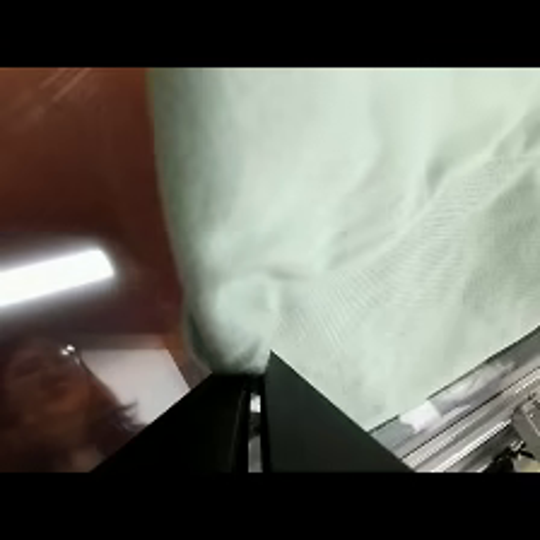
Work out how far the surface at 509,420 is from the camera's viewpoint. -> 0.485 m
Work out how far the surface at 514,454 is from the camera's viewpoint. -> 0.643 m
Work out how far the surface at 533,447 is from the camera's viewpoint. -> 0.463 m
Work out how far the surface at 538,423 is from the camera's viewpoint. -> 0.475 m
Work out how far the surface at 533,343 is from the camera's viewpoint. -> 0.449 m
Work out how far the surface at 492,382 is from the camera's viewpoint. -> 0.453 m
Find the distance between the surface at 538,423 and the surface at 492,382. -> 0.064 m
